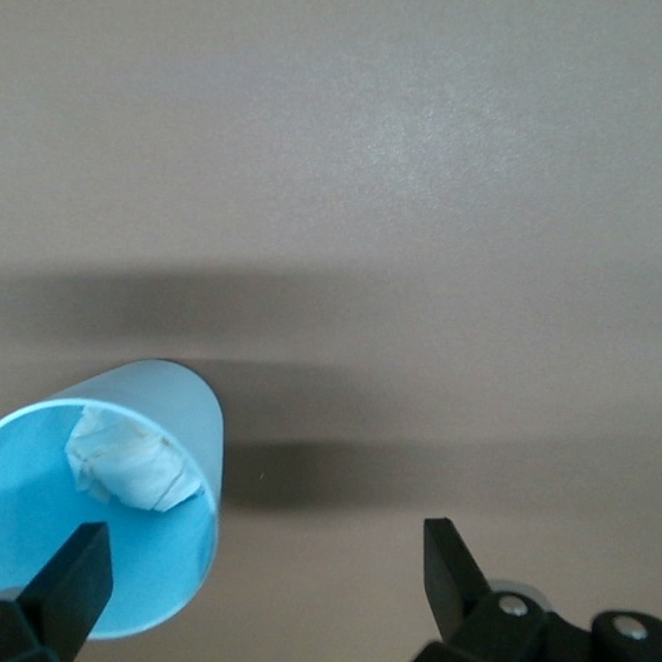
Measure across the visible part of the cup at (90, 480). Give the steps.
Actual span: about 7.4 cm
Edges: (53, 394), (152, 625)
Span in the image = sqrt((152 - 53)^2 + (625 - 394)^2) = 251 px
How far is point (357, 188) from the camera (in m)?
0.205
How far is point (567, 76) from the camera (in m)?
0.196
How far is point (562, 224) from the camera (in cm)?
20.8
